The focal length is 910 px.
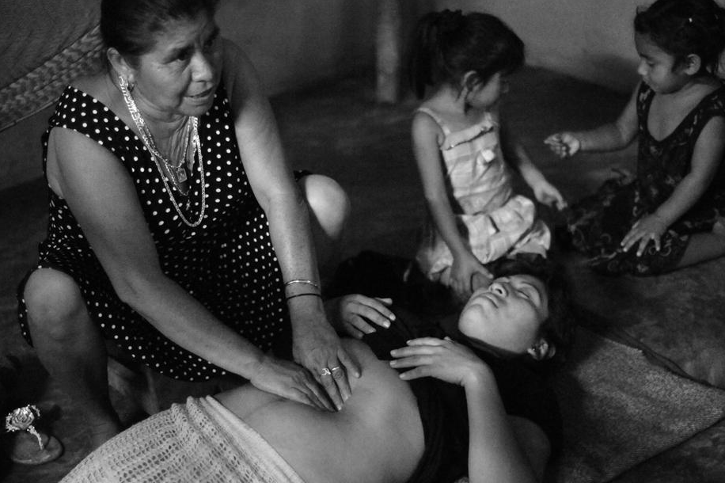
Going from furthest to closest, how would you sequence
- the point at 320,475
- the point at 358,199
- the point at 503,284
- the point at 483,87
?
the point at 358,199 > the point at 483,87 > the point at 503,284 > the point at 320,475

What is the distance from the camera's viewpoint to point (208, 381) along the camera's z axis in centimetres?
222

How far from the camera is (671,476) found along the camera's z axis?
191 centimetres

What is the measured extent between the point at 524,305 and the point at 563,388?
1.18 feet

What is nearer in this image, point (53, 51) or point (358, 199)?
point (53, 51)

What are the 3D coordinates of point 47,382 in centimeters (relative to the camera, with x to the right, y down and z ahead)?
(-81, 36, 236)

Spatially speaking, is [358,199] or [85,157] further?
[358,199]

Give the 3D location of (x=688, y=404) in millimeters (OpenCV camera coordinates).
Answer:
(753, 376, 2097)

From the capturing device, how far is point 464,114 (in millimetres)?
2515

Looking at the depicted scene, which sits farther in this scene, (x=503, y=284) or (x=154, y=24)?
(x=503, y=284)

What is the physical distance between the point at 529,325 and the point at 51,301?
990mm

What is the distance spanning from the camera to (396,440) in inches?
67.5

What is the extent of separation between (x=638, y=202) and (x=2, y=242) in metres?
2.09

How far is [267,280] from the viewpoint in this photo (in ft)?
6.94

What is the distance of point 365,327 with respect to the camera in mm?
1991

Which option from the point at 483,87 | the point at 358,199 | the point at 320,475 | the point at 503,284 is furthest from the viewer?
the point at 358,199

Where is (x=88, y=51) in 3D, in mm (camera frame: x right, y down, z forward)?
(-627, -435, 2100)

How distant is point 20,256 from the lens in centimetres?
301

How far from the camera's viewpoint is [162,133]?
6.19 feet

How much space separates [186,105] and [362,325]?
0.61 metres

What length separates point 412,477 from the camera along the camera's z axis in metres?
1.76

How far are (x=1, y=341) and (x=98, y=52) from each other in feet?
2.99

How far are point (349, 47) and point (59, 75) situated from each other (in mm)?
2476
